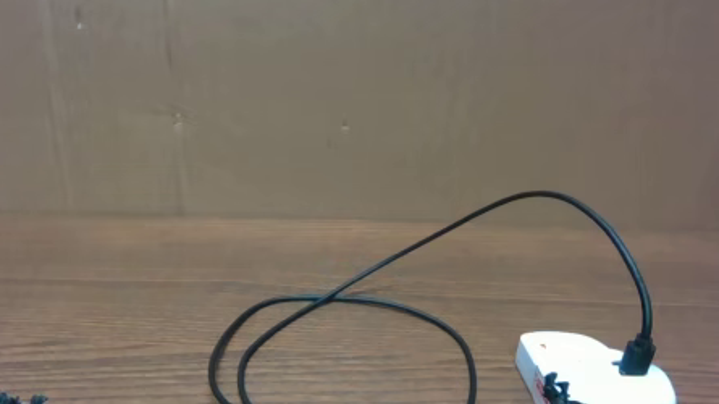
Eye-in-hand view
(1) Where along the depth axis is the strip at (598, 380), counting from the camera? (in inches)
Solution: 12.2 inches
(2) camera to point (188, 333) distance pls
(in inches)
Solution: 16.1 inches
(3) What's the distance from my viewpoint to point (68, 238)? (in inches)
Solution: 21.9 inches
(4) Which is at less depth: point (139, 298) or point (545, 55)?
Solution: point (139, 298)
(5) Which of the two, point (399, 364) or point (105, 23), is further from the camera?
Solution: point (105, 23)
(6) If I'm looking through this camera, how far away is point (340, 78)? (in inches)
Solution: 22.9 inches
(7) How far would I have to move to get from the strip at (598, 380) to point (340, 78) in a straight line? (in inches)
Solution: 15.4 inches
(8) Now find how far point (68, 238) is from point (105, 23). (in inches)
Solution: 9.5 inches
